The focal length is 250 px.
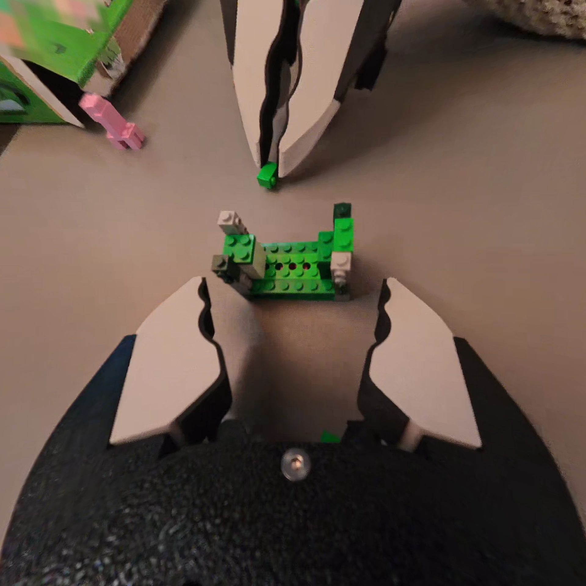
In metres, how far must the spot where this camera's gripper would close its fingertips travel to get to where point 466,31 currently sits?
0.250

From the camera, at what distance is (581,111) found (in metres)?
0.156

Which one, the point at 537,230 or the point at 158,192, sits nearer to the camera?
the point at 537,230

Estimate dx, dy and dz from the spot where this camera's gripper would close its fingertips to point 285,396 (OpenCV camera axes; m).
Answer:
(-0.005, 0.066, -0.009)

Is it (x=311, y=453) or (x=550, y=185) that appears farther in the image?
(x=550, y=185)

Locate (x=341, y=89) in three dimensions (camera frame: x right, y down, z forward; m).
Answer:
(0.026, -0.108, 0.130)

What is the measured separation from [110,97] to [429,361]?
37.6 cm

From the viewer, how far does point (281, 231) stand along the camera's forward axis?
0.170 metres

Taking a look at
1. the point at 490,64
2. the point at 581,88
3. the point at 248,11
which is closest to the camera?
the point at 248,11

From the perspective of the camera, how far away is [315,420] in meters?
0.128

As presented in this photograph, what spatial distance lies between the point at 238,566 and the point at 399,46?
31.5 centimetres

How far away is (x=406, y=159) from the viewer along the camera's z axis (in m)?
0.169

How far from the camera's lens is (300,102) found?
0.458 feet

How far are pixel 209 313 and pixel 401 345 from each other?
2.87 inches

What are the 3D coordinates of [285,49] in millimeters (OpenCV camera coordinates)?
(-4, -141, 143)

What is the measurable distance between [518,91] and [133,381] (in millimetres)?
278

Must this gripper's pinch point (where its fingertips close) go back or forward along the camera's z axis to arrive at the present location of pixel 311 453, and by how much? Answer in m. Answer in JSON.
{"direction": "back", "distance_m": 0.093}

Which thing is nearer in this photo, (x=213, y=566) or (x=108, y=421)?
(x=213, y=566)

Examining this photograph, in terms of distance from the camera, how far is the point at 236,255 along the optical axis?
12.2 centimetres

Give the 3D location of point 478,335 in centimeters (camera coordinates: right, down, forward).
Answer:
(9.6, 2.2, 12.7)

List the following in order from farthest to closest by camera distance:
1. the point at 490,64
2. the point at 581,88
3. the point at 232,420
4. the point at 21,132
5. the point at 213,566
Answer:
the point at 21,132, the point at 490,64, the point at 581,88, the point at 232,420, the point at 213,566

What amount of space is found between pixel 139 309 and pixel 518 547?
0.645 feet

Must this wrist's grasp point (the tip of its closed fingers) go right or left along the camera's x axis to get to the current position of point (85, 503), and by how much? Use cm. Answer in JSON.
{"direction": "left", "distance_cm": 4.1}

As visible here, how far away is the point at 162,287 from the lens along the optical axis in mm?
173

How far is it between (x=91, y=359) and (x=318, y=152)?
0.712ft

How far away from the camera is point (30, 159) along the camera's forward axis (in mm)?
252

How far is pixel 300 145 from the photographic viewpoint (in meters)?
0.154
